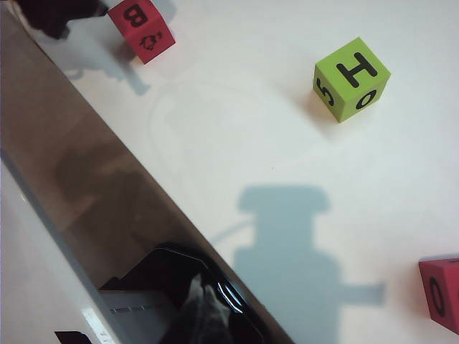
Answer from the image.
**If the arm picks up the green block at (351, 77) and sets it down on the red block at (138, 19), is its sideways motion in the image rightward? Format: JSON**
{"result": "no"}

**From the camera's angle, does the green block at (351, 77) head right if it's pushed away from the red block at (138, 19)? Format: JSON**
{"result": "yes"}

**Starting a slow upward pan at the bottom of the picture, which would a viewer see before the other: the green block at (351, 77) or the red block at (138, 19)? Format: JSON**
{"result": "the green block"}

